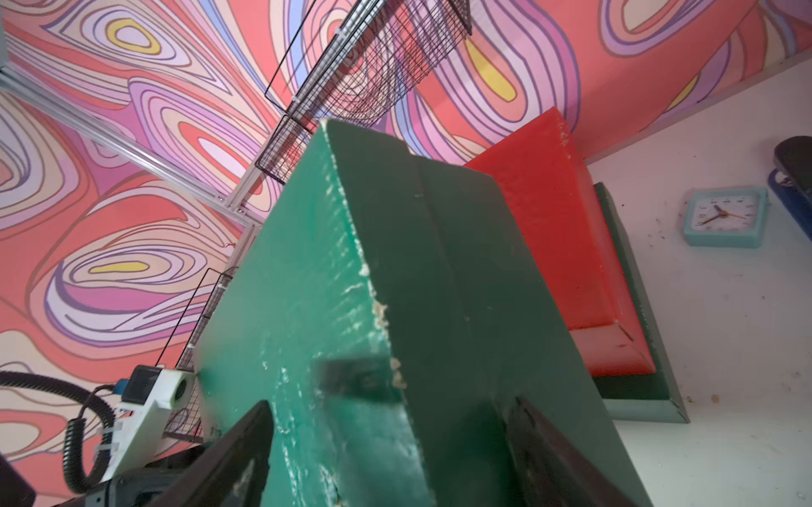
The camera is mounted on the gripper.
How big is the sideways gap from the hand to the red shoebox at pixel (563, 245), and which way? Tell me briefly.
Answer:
Should be 14.8 centimetres to the right.
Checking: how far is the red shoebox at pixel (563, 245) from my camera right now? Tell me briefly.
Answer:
Looks like 25.0 centimetres.
